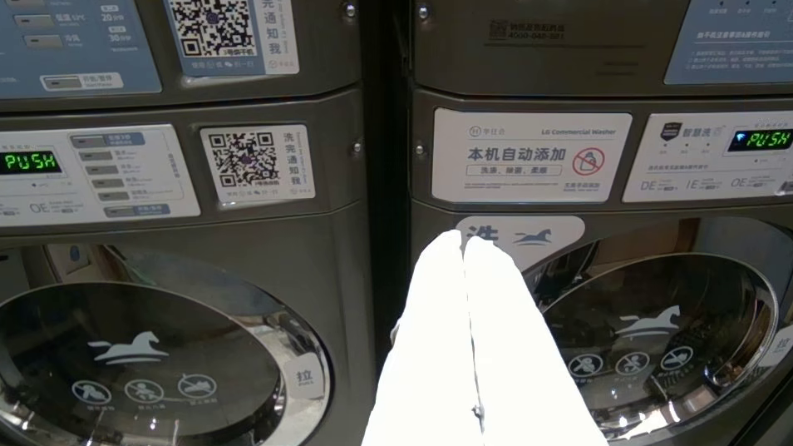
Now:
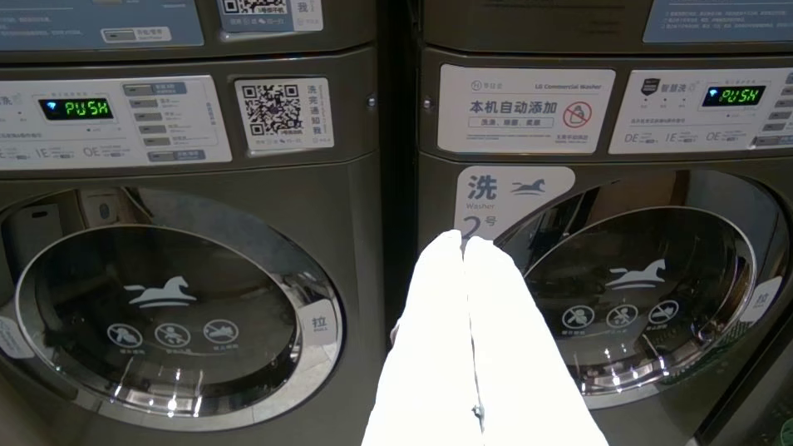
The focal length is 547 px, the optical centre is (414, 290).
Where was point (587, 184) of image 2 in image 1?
[598, 233]
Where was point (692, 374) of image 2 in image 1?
[704, 418]
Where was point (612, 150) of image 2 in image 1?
[626, 198]
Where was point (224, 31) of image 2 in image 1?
[185, 75]
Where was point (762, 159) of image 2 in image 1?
[791, 204]
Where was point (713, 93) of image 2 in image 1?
[740, 137]
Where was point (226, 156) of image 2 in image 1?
[194, 210]
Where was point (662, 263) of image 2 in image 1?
[676, 309]
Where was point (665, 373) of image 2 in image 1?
[675, 416]
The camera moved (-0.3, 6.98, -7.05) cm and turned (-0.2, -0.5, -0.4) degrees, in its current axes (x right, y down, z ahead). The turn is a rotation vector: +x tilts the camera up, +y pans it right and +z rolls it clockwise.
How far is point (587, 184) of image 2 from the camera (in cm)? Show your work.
Match in image 1: (598, 233)
Lens distortion: small
With the camera's turn undone = (598, 233) rotated by (0.2, 0.5, 0.4) degrees = (604, 232)
Disparity in y = 232 − 184 = 48 px
Pixels from centre = 232 − 290 = -58 px
Depth = (focal length × move down − pixels from centre × move ahead) ÷ disparity = (547 × 6.98 − (-58) × (-7.05)) ÷ 48 = (3818.06 − 408.9) ÷ 48 = 3409.16 ÷ 48 = 71.0 cm
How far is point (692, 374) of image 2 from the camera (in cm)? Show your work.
Match in image 1: (704, 418)
Lens distortion: small
With the camera's turn undone = (704, 418) rotated by (0.2, 0.5, 0.4) degrees = (709, 419)
Disparity in y = 419 − 374 = 45 px
Pixels from centre = 419 − 290 = 129 px
Depth = (focal length × move down − pixels from centre × move ahead) ÷ disparity = (547 × 6.98 − 129 × (-7.05)) ÷ 45 = (3818.06 − (-909.45)) ÷ 45 = 4727.51 ÷ 45 = 105.1 cm
